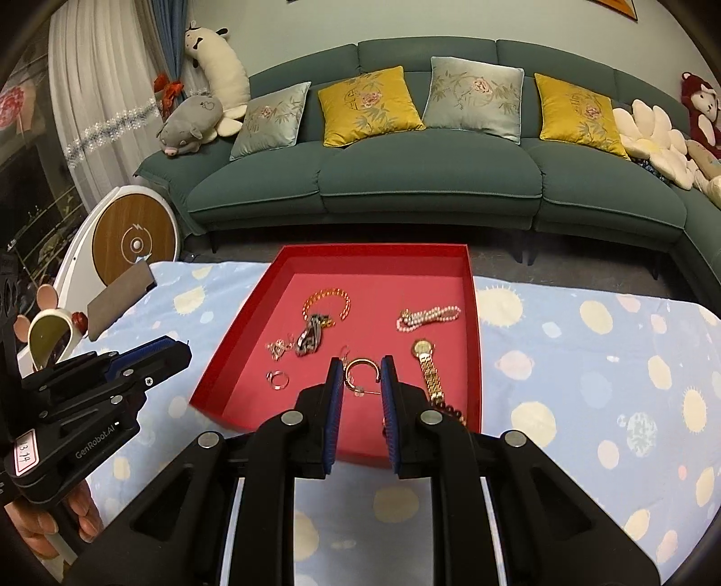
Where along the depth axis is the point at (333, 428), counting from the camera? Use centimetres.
Roughly 8.2 centimetres.
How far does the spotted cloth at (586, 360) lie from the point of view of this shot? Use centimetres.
Estimated at 21.1 centimetres.
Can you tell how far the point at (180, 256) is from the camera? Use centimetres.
Its depth is about 117.8 centimetres.
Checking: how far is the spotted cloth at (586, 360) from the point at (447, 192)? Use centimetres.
About 62.8 centimetres.
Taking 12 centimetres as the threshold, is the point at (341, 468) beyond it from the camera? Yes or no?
yes
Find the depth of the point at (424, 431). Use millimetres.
That's 74 millimetres.
